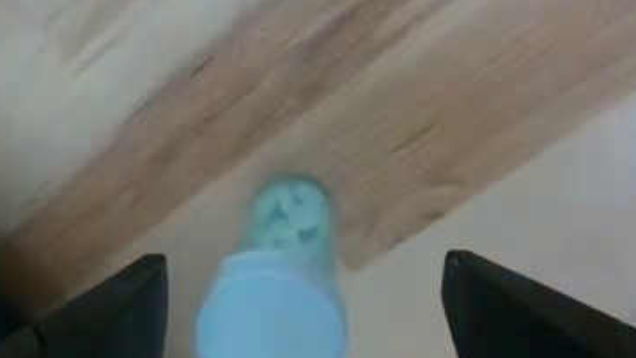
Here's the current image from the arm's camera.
What lateral and vertical jog brings the TCP onto the line toward the white cap located at [259, 357] in cm?
Answer: 1 centimeter left, 2 centimeters down
